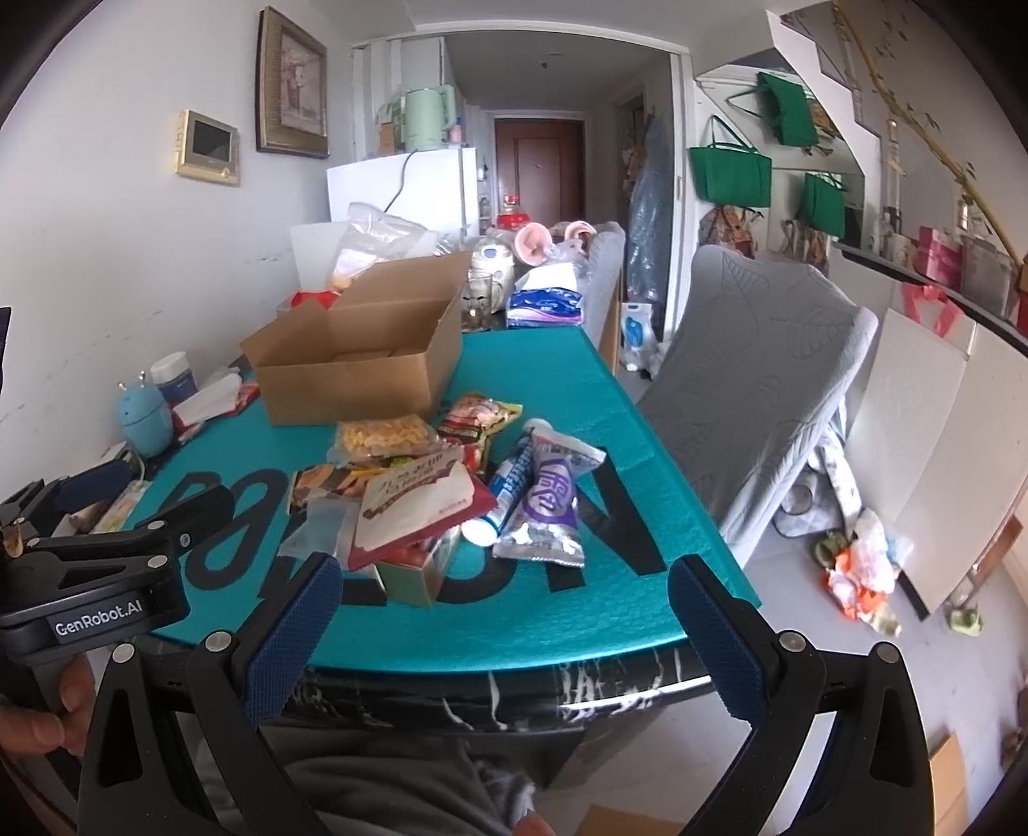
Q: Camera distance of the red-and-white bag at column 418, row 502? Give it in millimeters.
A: 235 millimeters
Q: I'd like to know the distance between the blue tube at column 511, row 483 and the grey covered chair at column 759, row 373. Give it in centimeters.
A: 40.4 centimeters
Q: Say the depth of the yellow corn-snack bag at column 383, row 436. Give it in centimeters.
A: 34.0 centimeters
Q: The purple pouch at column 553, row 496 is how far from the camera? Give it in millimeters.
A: 291 millimeters
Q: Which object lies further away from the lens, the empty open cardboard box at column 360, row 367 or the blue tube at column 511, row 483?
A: the empty open cardboard box
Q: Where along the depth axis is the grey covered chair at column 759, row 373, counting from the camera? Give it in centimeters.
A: 47.0 centimeters
